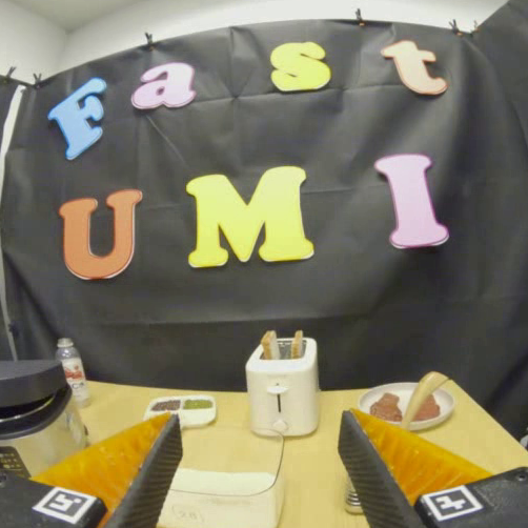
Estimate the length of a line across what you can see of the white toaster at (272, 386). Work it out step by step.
Real span ~ 12.5 cm
Edges: (247, 388), (318, 385)
Span in the image = sqrt((318 - 247)**2 + (388 - 385)**2) = 71 px
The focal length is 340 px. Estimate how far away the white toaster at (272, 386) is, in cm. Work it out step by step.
Depth = focal length * real span / span in the image = 340 * 12.5 / 71 = 59.9 cm
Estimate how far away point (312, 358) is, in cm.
60.1
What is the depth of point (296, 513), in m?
0.346
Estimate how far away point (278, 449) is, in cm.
51.5
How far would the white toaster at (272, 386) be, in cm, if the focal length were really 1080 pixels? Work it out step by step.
Depth = focal length * real span / span in the image = 1080 * 12.5 / 71 = 190.1 cm
